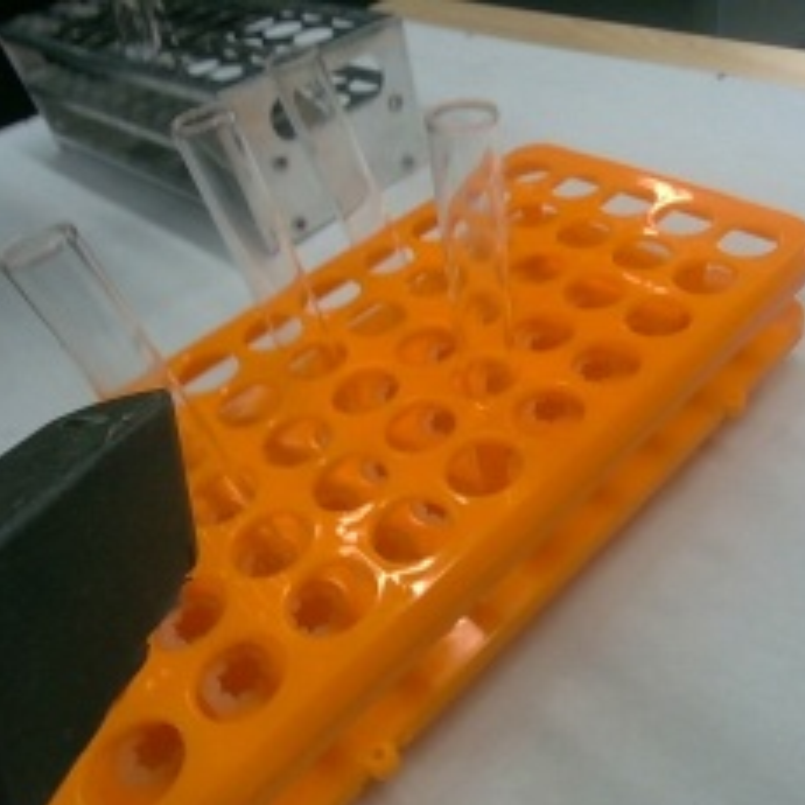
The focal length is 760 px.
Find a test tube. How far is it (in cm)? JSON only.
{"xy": [463, 120], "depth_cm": 15.3}
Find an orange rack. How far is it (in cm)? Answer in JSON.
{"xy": [425, 498], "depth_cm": 17.2}
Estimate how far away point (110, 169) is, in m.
0.447
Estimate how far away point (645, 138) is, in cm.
38.7
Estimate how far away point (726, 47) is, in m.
0.516
